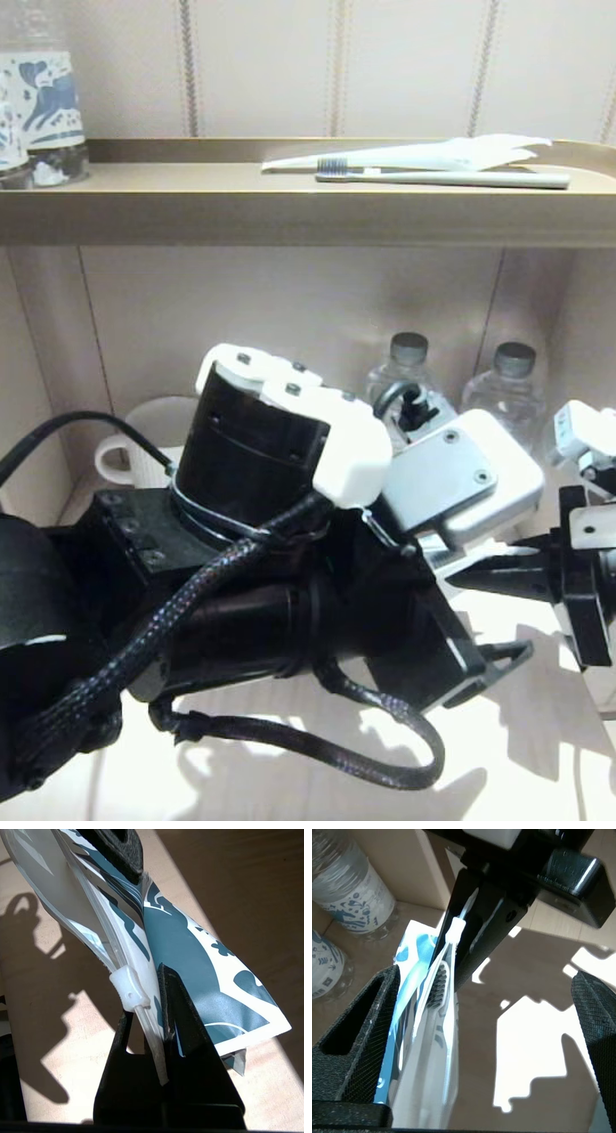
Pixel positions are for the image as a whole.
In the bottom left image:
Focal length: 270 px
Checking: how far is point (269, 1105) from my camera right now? About 20.3 cm.
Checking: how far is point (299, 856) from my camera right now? About 29.8 cm.
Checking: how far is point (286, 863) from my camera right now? About 29.5 cm.
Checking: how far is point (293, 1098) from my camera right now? About 20.4 cm.
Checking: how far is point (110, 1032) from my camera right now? About 22.2 cm.
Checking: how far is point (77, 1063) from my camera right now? About 21.1 cm.
